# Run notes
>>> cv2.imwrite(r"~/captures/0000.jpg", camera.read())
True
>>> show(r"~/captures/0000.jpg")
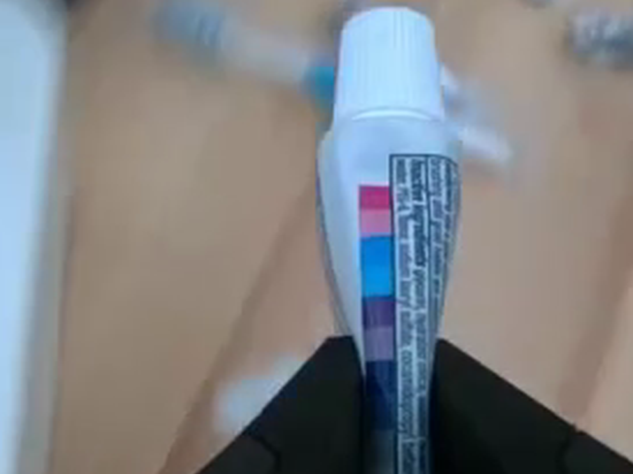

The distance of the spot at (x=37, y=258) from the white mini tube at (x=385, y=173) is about 17.4 centimeters.
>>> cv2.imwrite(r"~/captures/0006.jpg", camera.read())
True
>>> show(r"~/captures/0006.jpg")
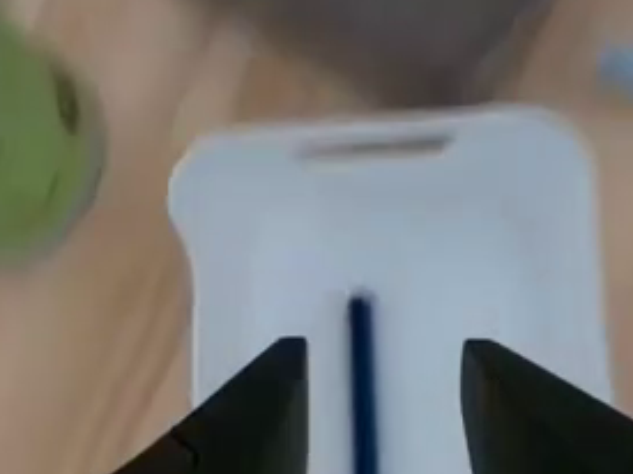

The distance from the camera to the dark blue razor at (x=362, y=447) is 29.0 centimeters.
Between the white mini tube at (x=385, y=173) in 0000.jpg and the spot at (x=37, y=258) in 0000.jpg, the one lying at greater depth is the spot at (x=37, y=258) in 0000.jpg.
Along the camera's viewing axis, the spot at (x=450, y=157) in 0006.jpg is 30.9 centimeters out.
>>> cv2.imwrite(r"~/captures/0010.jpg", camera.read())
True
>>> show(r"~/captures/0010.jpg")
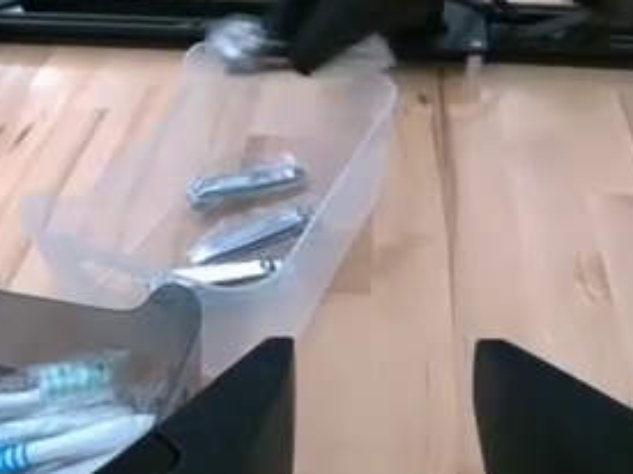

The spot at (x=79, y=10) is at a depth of 65.8 centimeters.
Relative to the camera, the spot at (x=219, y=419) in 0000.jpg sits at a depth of 25.2 centimeters.
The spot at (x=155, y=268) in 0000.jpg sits 26.6 centimeters from the camera.
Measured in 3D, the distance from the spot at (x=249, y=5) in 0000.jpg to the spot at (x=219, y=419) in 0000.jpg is 16.9 centimeters.
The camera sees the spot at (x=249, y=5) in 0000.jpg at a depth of 31.2 centimeters.
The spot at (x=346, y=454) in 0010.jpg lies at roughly 34.1 centimeters from the camera.
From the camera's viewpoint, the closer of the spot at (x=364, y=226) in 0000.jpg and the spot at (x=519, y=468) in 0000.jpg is the spot at (x=519, y=468) in 0000.jpg.
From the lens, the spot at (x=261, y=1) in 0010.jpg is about 65.4 centimeters away.
